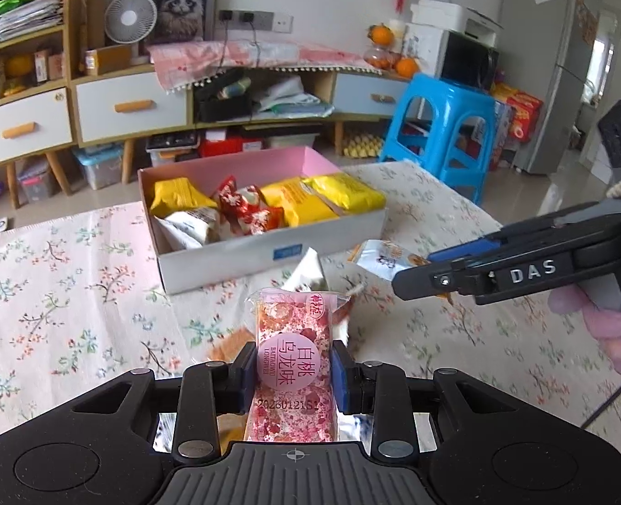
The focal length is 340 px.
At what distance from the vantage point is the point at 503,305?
346mm

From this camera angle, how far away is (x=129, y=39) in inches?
33.46

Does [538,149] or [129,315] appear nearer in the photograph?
[129,315]

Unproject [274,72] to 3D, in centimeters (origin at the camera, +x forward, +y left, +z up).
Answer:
(114.9, 12.7, 67.6)

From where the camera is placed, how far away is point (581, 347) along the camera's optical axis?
30.3cm

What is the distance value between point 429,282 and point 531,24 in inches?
89.91

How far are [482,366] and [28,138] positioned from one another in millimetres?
1237

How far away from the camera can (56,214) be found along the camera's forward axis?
2.925ft

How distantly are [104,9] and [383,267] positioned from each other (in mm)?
1198

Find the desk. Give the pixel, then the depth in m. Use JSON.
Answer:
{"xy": [67, 298], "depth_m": 0.274}

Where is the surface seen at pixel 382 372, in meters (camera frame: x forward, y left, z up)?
(0.096, -0.022, -0.036)

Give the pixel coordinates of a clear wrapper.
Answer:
[294,357]

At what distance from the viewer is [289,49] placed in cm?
108.9

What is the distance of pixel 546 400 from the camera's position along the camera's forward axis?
24.3cm

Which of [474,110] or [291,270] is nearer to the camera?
[291,270]

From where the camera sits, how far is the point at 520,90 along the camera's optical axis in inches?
63.01

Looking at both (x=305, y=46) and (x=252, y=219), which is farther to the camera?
(x=305, y=46)

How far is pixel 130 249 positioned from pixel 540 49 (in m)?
2.280

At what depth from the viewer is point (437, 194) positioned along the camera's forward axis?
55.6 centimetres
